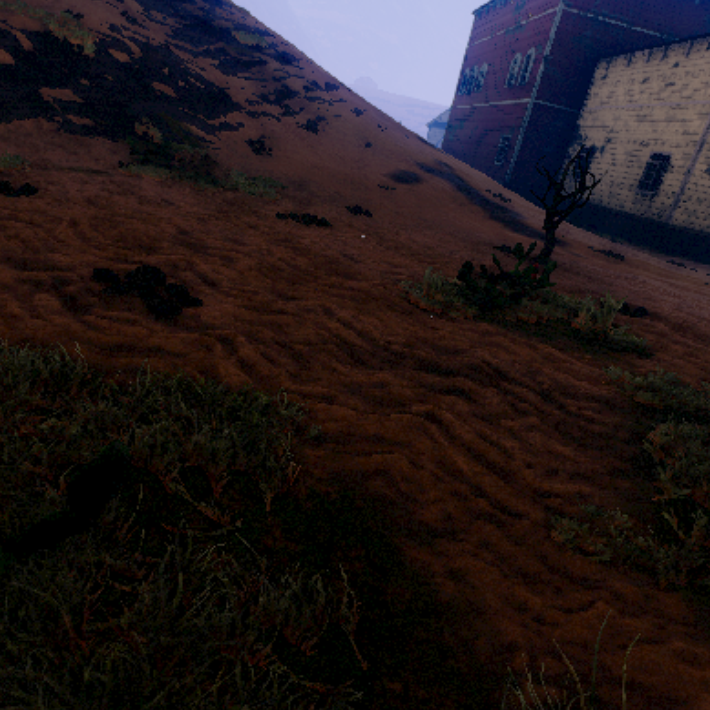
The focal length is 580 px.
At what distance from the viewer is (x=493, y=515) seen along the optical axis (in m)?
2.45

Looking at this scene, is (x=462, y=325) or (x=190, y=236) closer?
(x=462, y=325)

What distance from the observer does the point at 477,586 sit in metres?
1.96

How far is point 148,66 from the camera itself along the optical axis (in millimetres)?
14541

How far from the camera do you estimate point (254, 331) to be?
3987 mm

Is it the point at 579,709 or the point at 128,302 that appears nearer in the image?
the point at 579,709

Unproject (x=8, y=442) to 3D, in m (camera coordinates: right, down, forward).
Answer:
(-1.22, 0.31, 1.99)

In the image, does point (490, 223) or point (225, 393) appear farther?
point (490, 223)

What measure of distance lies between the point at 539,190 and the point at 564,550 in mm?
33046

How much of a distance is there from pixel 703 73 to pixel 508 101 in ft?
44.9

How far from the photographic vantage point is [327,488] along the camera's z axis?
2.35 metres

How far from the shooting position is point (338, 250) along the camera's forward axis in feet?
25.0

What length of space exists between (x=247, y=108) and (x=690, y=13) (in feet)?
84.6

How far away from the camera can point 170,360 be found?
3220 millimetres

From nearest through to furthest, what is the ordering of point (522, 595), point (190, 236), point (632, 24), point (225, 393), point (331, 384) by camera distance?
point (522, 595), point (225, 393), point (331, 384), point (190, 236), point (632, 24)

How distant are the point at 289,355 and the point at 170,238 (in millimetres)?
3142

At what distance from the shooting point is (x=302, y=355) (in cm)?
374

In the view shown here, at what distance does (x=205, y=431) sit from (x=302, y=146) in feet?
48.1

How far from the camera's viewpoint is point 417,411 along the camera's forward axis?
327 cm

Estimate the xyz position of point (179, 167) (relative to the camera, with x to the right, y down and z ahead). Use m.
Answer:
(-3.28, -3.43, 11.14)

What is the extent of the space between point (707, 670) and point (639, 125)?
27413 millimetres

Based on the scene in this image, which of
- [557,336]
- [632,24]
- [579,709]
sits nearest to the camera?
[579,709]

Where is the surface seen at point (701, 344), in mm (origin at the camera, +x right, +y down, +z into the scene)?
(4103, -92, 7102)
